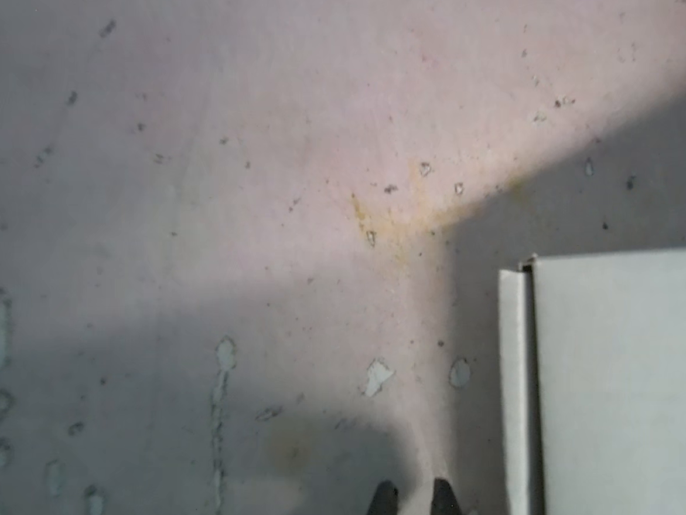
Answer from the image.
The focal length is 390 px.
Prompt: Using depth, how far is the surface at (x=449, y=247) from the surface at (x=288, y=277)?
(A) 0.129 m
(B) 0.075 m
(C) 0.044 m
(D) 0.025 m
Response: C

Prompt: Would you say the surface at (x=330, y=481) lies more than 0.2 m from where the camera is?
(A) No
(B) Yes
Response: A

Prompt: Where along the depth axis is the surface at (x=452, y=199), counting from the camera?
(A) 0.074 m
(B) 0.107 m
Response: B

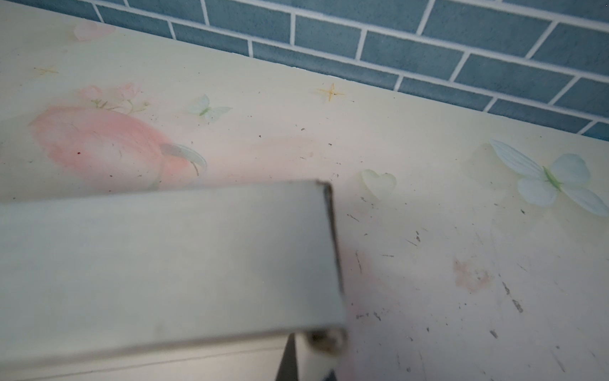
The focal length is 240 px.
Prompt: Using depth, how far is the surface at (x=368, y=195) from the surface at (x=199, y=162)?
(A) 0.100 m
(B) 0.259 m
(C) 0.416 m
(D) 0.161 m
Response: D

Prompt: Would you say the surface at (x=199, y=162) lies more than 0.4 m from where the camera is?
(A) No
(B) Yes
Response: A

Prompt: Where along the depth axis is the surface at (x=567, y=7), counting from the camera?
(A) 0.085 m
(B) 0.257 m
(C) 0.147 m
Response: B

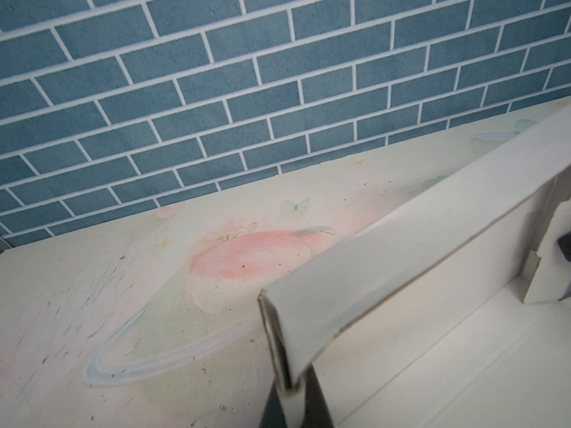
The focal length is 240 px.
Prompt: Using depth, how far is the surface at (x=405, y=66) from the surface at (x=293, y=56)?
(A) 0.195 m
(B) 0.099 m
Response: A

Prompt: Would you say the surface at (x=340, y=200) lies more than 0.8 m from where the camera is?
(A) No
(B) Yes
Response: A

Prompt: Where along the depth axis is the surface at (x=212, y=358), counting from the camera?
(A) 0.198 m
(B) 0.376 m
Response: A

